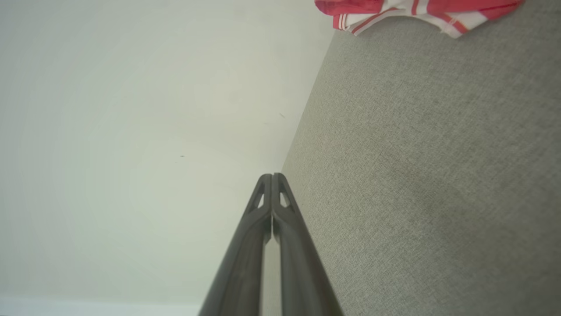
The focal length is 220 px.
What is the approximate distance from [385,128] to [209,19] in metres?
0.40

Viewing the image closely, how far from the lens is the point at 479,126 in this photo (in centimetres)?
13.0

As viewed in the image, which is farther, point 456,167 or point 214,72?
point 214,72

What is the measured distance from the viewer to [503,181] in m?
0.11

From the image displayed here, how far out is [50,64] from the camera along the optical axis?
390 mm

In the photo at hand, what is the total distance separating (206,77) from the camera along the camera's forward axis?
45.8 cm

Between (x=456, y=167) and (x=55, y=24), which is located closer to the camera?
(x=456, y=167)

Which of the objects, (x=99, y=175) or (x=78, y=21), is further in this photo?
(x=99, y=175)

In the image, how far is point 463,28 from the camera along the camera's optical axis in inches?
5.44

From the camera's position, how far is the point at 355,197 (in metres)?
0.23

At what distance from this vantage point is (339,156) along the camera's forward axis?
0.28m

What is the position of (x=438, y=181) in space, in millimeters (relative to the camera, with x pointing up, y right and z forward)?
(-5, 110, 148)

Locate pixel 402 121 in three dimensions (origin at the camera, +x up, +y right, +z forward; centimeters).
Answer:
(4.7, 10.8, 18.9)

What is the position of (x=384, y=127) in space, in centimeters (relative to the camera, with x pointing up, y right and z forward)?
(4.6, 10.2, 21.0)

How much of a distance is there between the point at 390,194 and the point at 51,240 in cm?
79.6

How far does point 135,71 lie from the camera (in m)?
0.43

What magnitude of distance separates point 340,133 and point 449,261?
18.5cm

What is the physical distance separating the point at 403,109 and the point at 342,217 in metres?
0.13

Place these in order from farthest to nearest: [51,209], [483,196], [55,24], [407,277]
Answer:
[51,209], [55,24], [407,277], [483,196]

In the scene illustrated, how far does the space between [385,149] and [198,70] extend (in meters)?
0.41

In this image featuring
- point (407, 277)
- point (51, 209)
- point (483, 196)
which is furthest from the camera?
point (51, 209)

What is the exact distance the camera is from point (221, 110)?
49.7cm

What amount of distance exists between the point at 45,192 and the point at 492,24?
0.79 m
